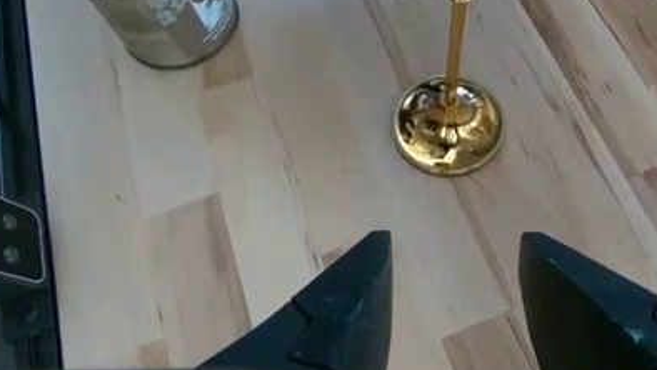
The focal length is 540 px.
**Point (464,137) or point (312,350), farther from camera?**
Point (464,137) is the farther one.

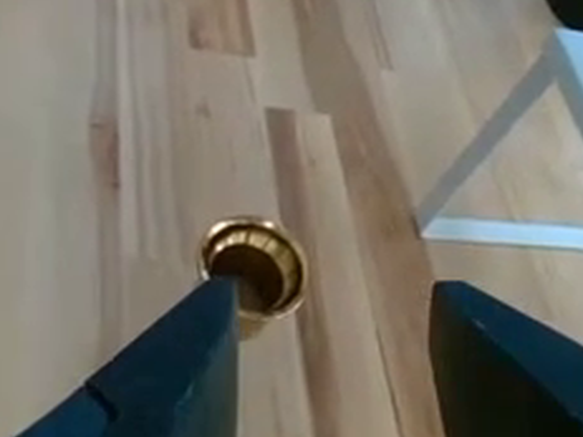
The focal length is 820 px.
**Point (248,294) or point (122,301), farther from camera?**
Point (122,301) is the farther one.

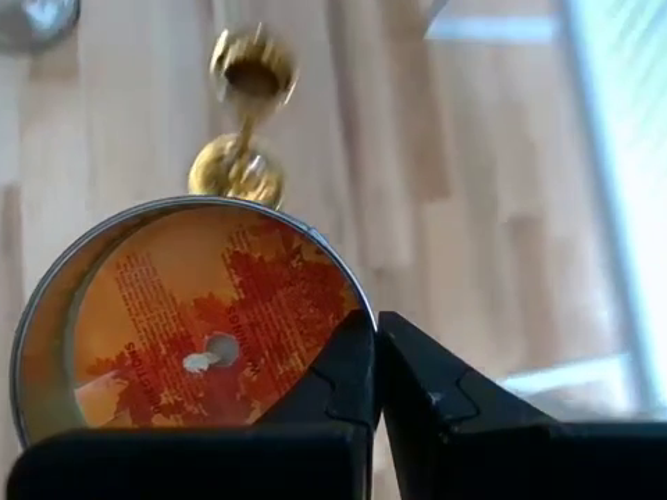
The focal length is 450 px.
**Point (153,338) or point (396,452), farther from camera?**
Point (153,338) is the farther one.

